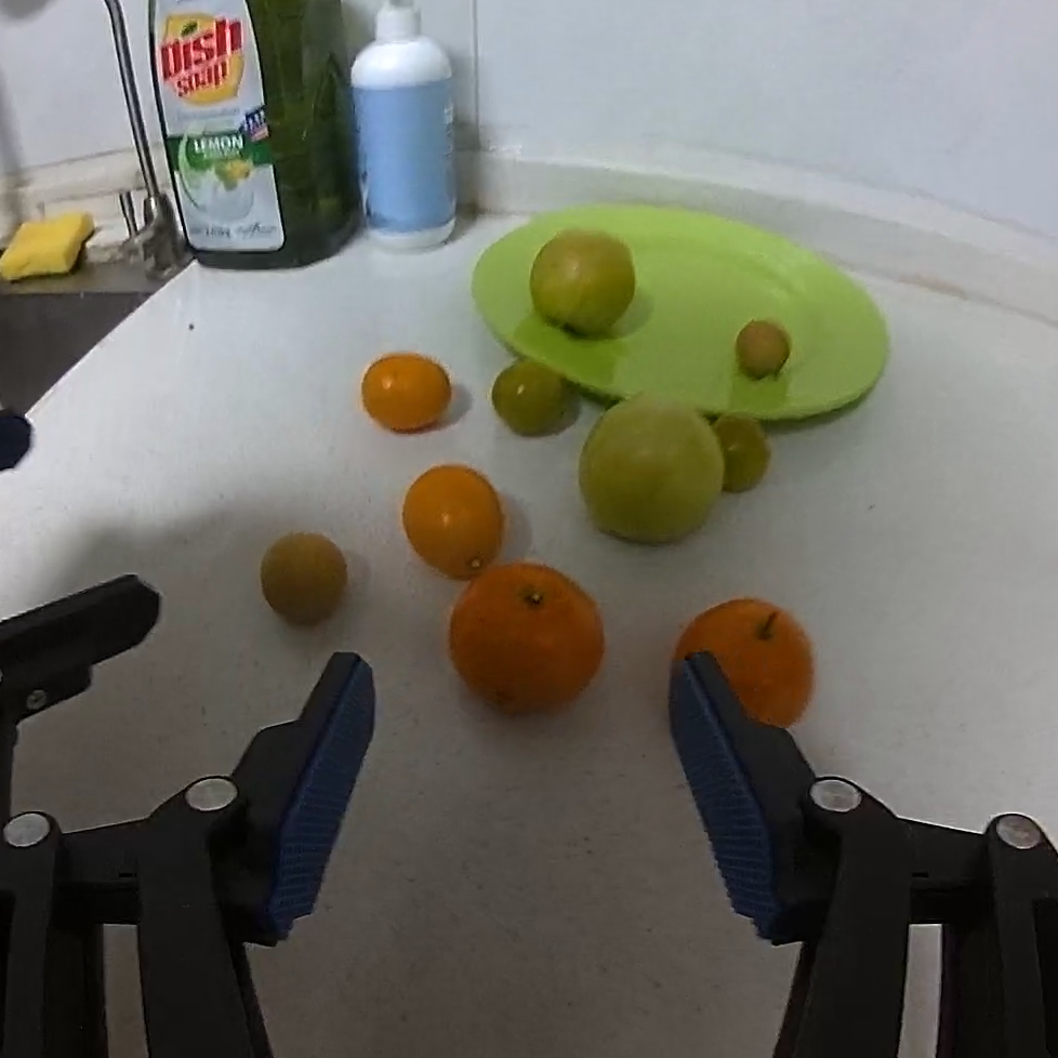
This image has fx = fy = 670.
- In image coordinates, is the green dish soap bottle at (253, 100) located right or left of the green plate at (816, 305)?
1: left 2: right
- 1
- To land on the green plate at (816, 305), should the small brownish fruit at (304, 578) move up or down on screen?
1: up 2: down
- 1
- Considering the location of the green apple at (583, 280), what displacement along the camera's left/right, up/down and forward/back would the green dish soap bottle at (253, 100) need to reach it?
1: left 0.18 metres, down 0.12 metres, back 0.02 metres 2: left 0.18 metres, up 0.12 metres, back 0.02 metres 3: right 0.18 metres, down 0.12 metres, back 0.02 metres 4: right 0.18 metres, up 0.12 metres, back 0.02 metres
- 3
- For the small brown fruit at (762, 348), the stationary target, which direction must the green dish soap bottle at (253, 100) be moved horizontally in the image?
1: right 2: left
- 1
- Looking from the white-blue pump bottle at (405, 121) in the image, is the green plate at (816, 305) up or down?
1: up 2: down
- 2
